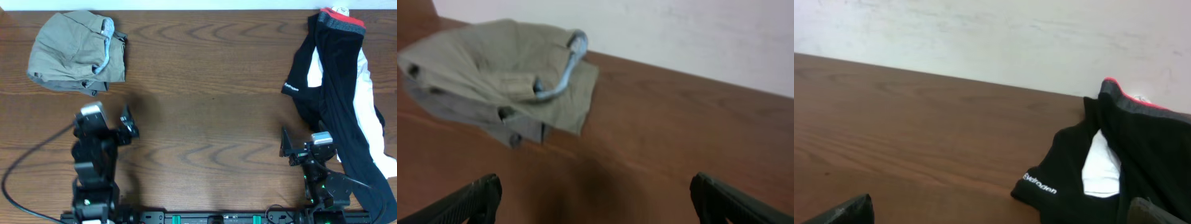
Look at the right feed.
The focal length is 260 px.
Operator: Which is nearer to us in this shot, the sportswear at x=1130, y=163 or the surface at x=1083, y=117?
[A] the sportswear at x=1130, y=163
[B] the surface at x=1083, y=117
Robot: [A] the sportswear at x=1130, y=163
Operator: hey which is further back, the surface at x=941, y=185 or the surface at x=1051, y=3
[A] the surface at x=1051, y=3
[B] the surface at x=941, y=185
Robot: [A] the surface at x=1051, y=3
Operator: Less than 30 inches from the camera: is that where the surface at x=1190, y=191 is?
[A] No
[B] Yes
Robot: [B] Yes
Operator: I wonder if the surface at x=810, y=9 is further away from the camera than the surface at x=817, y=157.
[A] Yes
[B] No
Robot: [A] Yes
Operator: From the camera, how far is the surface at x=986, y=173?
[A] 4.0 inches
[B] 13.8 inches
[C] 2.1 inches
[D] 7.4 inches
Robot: [B] 13.8 inches
